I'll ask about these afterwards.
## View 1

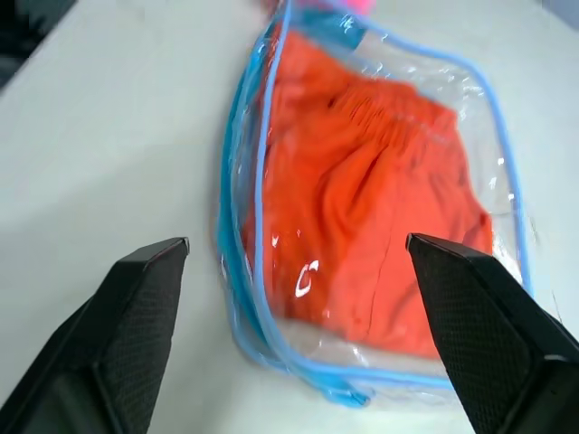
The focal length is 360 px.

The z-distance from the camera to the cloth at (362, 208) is twenty centimetres.
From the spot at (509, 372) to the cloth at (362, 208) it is fourteen centimetres.
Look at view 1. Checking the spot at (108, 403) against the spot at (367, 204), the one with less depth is the spot at (108, 403).
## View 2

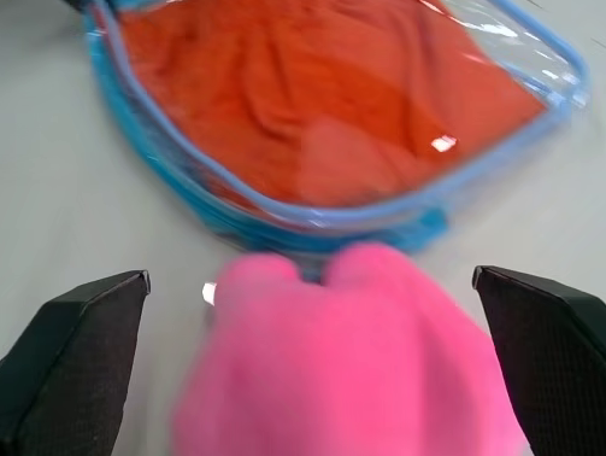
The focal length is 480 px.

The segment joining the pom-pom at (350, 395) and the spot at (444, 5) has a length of twenty-five centimetres.
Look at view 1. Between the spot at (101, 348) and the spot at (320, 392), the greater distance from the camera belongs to the spot at (320, 392).
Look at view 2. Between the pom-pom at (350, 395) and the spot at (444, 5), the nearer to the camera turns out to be the pom-pom at (350, 395).
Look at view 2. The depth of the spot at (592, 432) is six centimetres.
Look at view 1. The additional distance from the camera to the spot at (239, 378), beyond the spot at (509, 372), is ten centimetres.
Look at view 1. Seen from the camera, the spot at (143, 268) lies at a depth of seven centimetres.
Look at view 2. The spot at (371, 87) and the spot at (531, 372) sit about eighteen centimetres from each other.
